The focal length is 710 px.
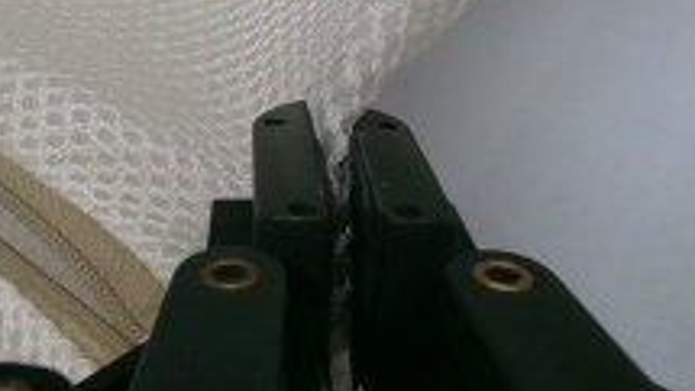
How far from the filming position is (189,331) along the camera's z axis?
61mm

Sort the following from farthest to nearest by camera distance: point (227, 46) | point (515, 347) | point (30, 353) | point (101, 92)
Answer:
point (227, 46)
point (101, 92)
point (30, 353)
point (515, 347)

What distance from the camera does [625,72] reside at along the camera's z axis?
6.09 inches

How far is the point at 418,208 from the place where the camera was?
7.7cm

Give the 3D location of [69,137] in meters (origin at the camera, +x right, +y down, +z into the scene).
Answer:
(-0.044, -0.009, 0.107)

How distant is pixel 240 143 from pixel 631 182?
77mm

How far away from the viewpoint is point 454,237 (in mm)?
76

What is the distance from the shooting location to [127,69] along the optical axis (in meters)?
0.133

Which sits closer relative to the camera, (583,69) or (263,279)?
(263,279)

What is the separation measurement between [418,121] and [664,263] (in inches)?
2.07

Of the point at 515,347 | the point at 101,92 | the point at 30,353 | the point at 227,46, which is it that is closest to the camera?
the point at 515,347

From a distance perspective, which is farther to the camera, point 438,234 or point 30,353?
point 30,353

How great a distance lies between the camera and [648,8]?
0.532 ft

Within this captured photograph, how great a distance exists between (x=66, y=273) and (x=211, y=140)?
0.033m

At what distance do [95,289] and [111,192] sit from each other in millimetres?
14

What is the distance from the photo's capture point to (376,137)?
9.3cm

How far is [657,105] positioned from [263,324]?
11.7cm

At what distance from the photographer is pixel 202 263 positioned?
0.231 feet

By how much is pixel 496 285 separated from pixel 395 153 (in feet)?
0.083

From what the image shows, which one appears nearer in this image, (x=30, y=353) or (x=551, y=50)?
(x=30, y=353)

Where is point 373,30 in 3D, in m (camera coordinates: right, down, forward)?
(0.004, -0.025, 0.106)

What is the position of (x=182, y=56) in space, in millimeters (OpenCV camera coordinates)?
(-34, -29, 141)

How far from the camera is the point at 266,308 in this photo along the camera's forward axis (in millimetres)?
65
